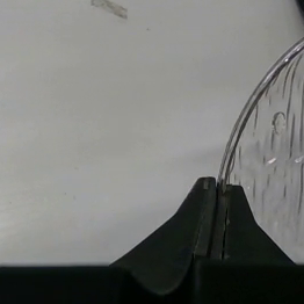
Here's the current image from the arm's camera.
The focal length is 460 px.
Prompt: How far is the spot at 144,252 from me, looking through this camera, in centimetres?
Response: 9.0 cm

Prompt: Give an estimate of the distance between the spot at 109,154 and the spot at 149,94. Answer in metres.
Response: 0.060 m

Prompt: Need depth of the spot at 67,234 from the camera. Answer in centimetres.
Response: 33.9 cm

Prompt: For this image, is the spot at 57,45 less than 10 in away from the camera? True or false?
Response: false

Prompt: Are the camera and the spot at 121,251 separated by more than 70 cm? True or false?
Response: false

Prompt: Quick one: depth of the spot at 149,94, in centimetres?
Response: 37.9 cm

